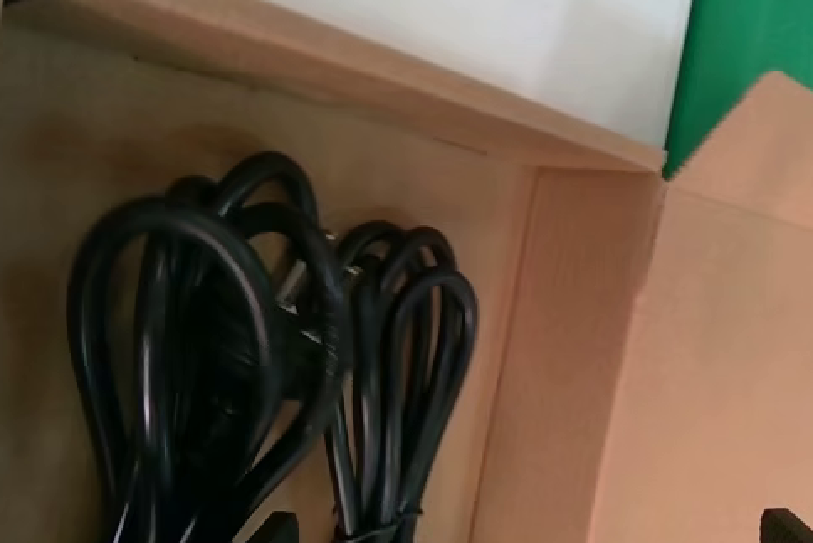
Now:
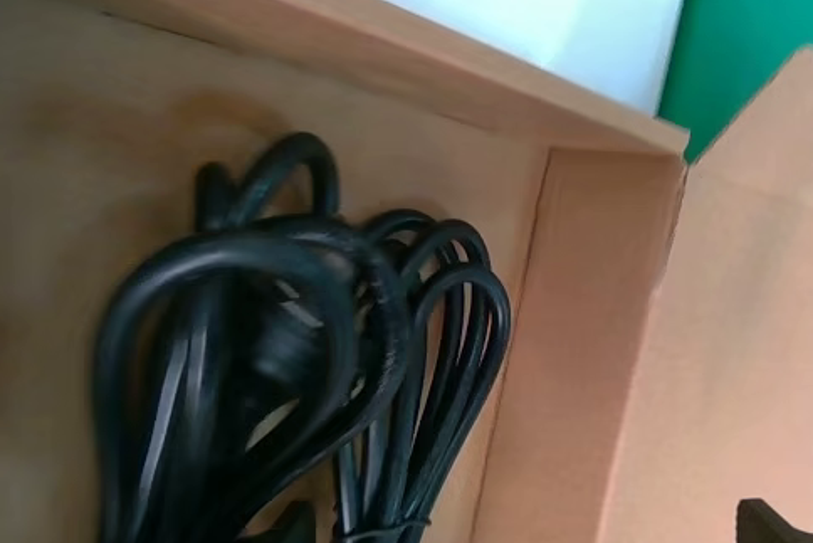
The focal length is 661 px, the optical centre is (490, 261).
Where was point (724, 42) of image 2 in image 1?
[717, 80]
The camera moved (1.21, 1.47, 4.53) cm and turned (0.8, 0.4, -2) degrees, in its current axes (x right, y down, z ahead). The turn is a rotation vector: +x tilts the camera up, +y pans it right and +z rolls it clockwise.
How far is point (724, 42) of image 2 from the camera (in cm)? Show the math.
In image 1: (717, 80)
Lens distortion: small
With the camera's turn undone = (717, 80) rotated by (-0.8, -0.4, 2) degrees = (717, 98)
Shift in y = 98 - 42 = 56 px
Pixels from centre = 98 - 261 = -163 px
Depth = (focal length * move down - pixels from centre * move ahead) / shift = (661 * 1.47 - (-163) * 4.53) / 56 = (971.67 - (-738.39)) / 56 = 1710.06 / 56 = 30.5 cm
